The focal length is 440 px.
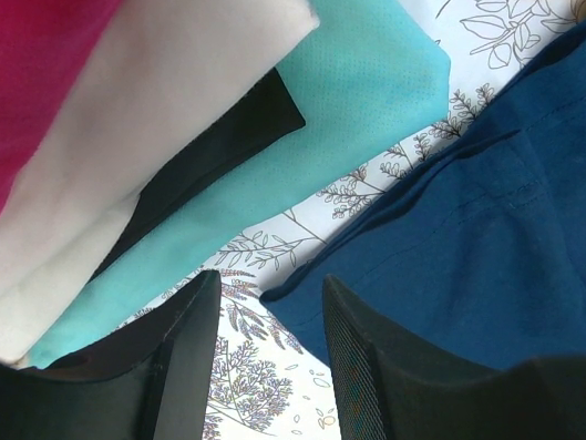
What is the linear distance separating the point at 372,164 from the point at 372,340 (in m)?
0.112

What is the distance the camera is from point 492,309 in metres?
0.208

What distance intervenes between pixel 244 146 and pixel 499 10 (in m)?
0.107

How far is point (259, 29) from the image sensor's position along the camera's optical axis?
12.2 cm

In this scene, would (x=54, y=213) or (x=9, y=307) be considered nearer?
(x=54, y=213)

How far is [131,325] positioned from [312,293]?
11.3 cm

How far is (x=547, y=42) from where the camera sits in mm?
170

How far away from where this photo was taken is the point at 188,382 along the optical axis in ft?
0.309

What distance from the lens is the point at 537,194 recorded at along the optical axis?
0.165 metres

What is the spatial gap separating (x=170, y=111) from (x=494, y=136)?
0.121 m

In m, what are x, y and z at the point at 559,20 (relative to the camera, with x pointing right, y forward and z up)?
(0.100, 0.167, 0.074)

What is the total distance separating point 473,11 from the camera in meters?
0.164

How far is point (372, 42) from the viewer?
0.460 ft

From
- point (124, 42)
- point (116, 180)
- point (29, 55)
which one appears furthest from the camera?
point (116, 180)

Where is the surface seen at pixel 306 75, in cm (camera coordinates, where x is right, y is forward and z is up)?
(0.4, 15.1, 5.0)

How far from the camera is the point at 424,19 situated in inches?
6.44

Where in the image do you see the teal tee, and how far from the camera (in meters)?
(302,149), 0.159 meters

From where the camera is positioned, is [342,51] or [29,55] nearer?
[29,55]
